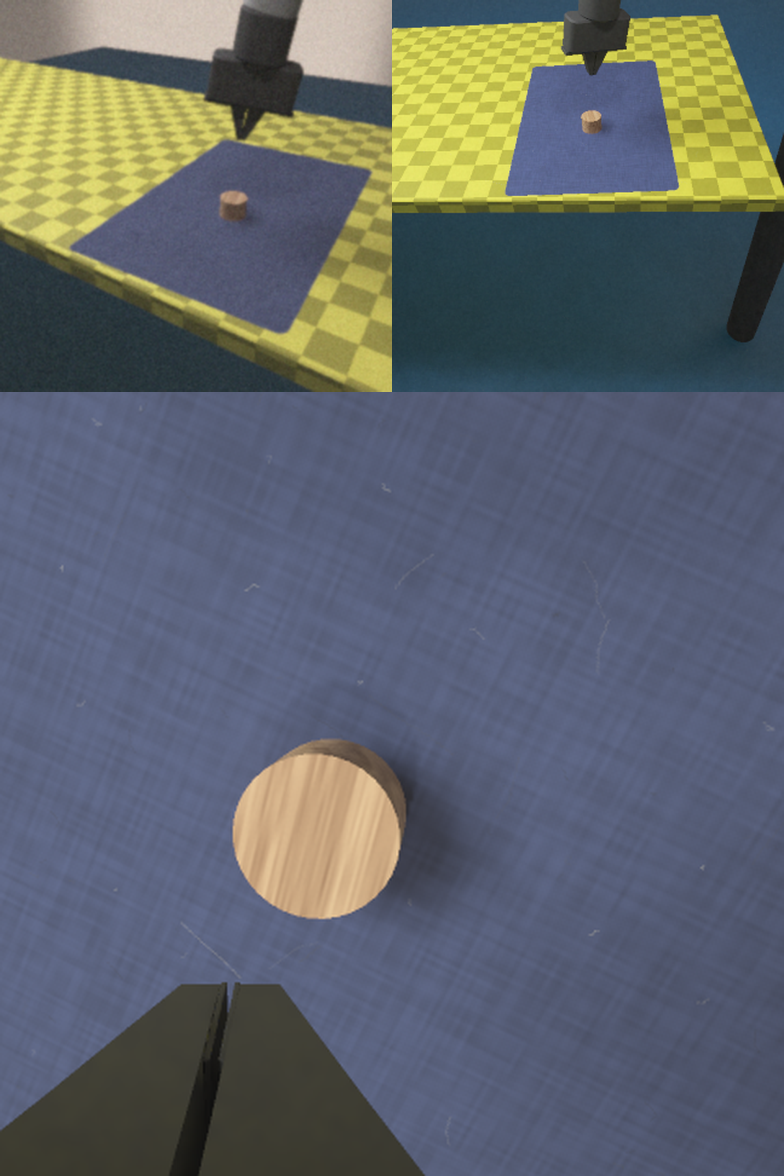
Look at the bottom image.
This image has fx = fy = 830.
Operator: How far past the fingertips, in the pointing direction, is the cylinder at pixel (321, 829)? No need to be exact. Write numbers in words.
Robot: eighty-six millimetres
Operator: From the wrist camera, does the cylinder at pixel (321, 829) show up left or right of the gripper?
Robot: right
